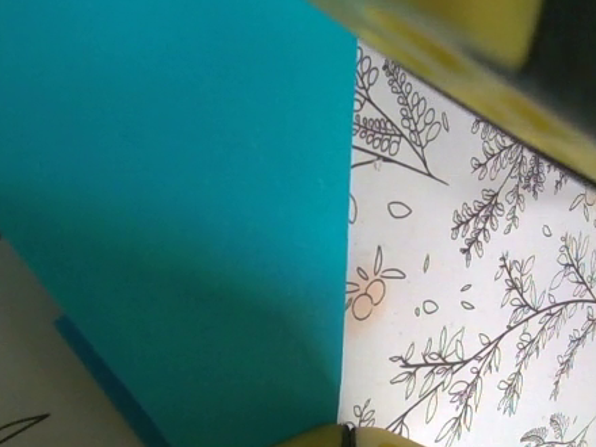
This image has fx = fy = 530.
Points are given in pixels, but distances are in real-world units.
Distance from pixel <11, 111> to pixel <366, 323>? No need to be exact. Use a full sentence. The vector from pixel <366, 323> to pixel <11, 111> has a length of 6 cm.
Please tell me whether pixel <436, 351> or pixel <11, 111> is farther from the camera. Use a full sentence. Checking pixel <436, 351> against pixel <11, 111>, the farther from the camera turns out to be pixel <436, 351>.
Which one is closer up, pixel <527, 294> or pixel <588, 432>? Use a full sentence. The nearer to the camera, of pixel <527, 294> and pixel <588, 432>, is pixel <527, 294>.
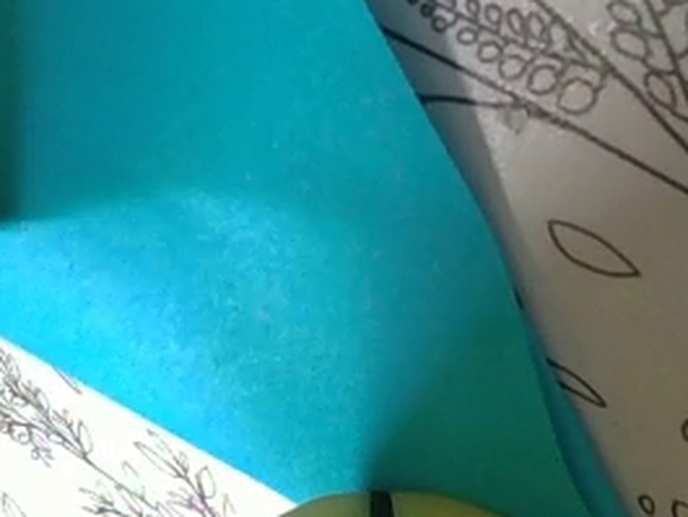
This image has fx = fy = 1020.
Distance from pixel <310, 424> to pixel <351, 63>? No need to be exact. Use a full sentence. The vector from pixel <351, 63> to pixel <310, 424> has a length of 4 cm.
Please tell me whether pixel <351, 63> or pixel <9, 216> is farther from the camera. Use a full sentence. Checking pixel <351, 63> against pixel <9, 216>, the farther from the camera turns out to be pixel <9, 216>.
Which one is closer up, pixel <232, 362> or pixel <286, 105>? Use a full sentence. The nearer to the camera, of pixel <232, 362> and pixel <286, 105>, is pixel <286, 105>.
